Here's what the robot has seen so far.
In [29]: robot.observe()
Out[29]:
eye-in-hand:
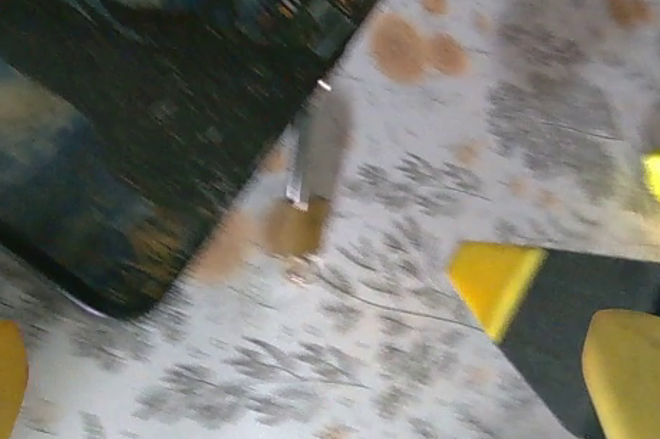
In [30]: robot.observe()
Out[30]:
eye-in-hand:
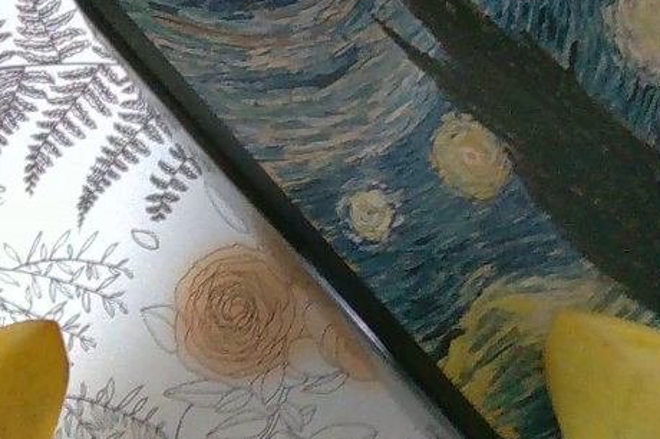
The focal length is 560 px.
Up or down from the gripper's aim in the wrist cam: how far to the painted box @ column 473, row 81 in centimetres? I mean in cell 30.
Around 3.7 centimetres up, I think.
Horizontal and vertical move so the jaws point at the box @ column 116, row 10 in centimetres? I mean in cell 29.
5.6 centimetres left and 3.3 centimetres up in the end effector's frame.
